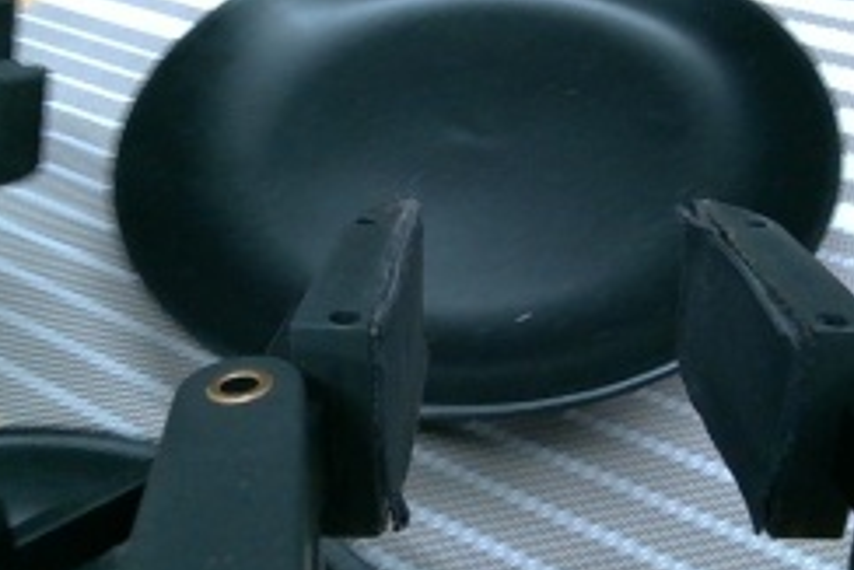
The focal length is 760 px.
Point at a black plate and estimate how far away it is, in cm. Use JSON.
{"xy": [523, 75], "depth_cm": 26.3}
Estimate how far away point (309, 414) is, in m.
0.07
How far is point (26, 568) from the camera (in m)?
0.06
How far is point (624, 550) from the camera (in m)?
0.17
